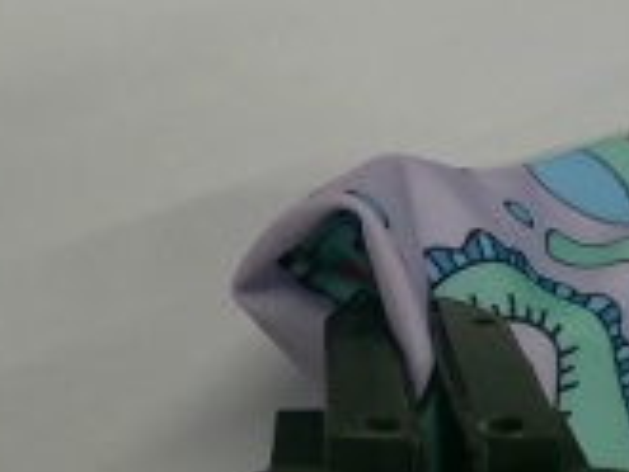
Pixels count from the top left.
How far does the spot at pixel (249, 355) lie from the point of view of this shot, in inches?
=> About 5.4 inches from the camera.
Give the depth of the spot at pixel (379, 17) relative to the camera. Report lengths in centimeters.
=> The spot at pixel (379, 17) sits about 19.1 centimeters away.
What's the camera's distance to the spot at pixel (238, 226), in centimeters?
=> I'd say 15.0 centimeters.
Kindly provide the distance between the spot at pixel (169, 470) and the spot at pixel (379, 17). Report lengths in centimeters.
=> About 11.4 centimeters, straight-line.
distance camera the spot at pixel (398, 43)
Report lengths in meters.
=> The spot at pixel (398, 43) sits about 0.187 meters away.
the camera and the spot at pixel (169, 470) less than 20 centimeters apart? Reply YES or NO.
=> YES
